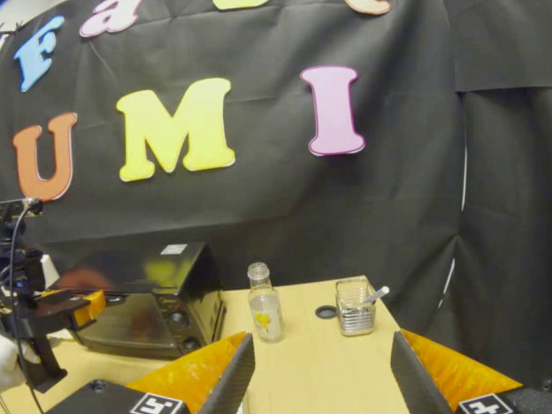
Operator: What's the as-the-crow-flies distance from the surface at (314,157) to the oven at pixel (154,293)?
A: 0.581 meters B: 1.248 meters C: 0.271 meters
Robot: A
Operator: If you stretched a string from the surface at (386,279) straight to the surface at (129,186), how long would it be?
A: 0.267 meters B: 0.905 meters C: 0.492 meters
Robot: B
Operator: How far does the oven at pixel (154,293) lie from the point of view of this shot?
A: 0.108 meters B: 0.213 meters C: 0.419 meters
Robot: C
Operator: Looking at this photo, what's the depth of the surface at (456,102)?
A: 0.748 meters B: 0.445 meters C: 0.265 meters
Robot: A
